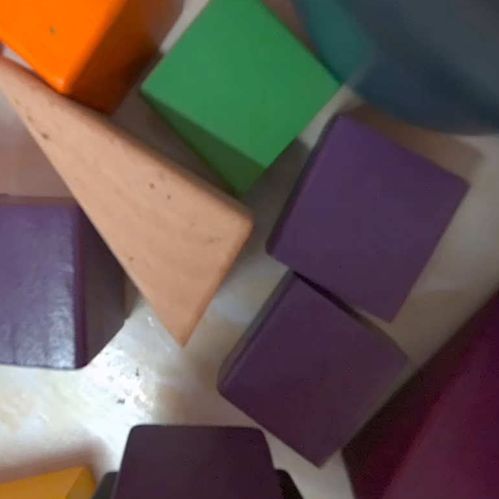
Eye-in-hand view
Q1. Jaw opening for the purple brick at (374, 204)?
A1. Approx. 0.030 m

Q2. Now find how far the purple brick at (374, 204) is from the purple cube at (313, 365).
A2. Approx. 0.034 m

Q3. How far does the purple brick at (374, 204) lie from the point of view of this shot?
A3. Approx. 0.086 m

